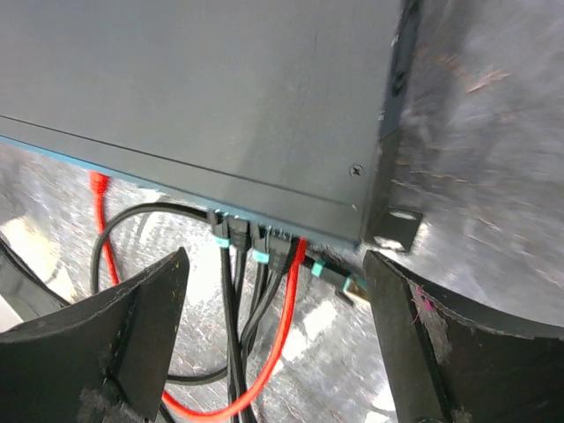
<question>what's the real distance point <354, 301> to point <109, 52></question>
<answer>Point <354, 301> and point <109, 52> sit about 19 centimeters from each other.</answer>
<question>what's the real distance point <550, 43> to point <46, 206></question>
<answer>Point <550, 43> and point <46, 206> sit about 41 centimeters from each other.</answer>
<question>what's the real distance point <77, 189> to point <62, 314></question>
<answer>Point <77, 189> and point <62, 314> sit about 27 centimeters from each other.</answer>
